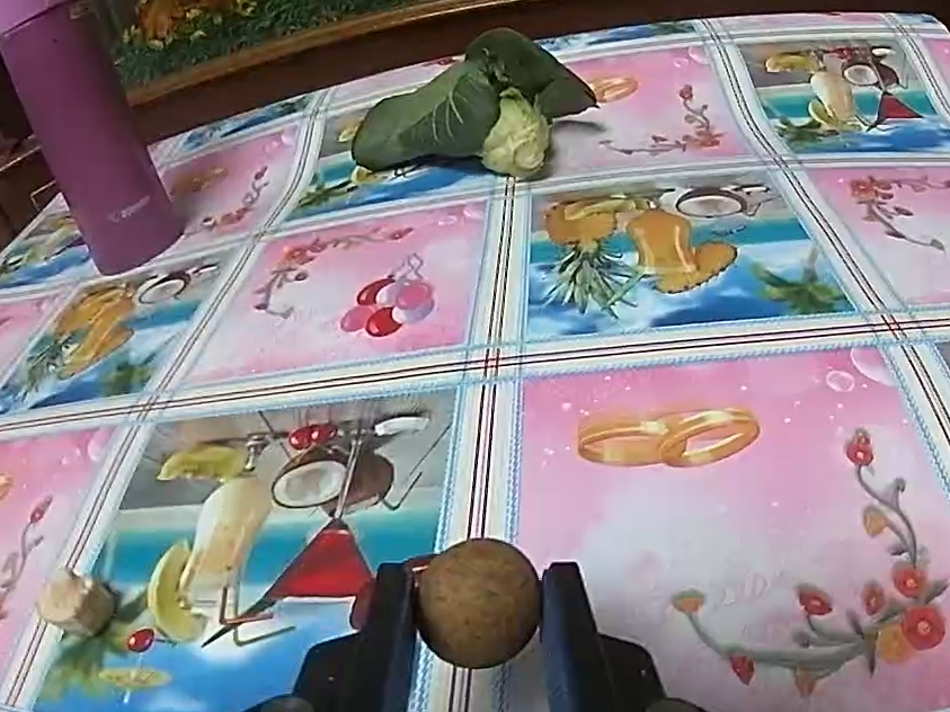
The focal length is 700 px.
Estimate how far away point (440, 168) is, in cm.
39.8
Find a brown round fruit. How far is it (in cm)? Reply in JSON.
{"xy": [479, 603], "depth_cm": 11.4}
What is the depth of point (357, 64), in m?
1.128
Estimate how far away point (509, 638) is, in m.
0.115
